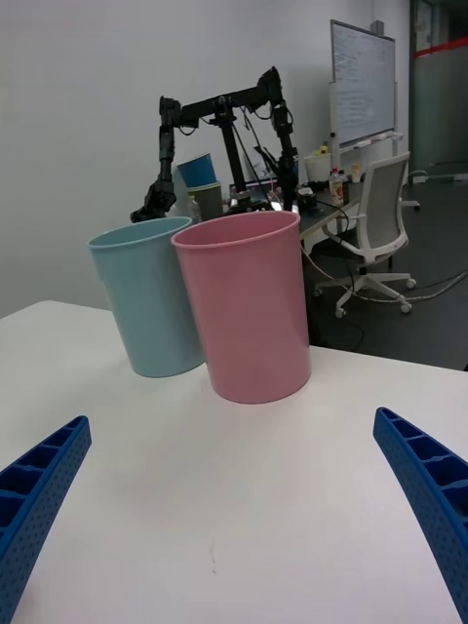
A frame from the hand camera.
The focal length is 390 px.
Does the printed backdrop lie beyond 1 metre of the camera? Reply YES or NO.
I don't see the printed backdrop anywhere in the frame.
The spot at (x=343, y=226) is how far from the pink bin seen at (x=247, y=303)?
2.29 metres
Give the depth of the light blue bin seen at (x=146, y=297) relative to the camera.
0.55 metres
